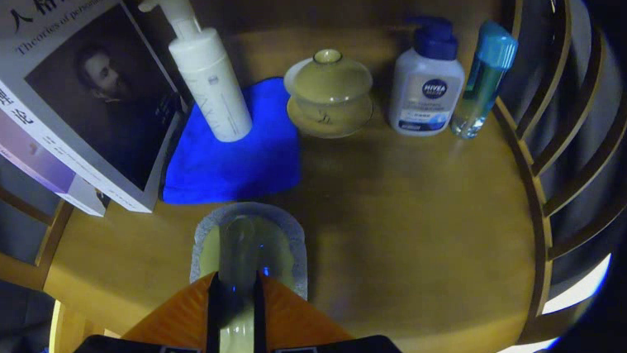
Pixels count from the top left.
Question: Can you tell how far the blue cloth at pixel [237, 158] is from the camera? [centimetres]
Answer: 25.6 centimetres

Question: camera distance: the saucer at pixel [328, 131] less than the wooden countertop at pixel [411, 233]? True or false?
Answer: false

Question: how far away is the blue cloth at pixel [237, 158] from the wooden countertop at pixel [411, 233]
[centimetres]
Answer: 18.2 centimetres

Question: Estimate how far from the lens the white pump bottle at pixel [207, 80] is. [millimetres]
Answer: 212 millimetres

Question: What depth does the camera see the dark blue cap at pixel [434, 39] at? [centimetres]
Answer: 17.1 centimetres

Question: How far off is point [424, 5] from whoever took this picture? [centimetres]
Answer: 19.9 centimetres

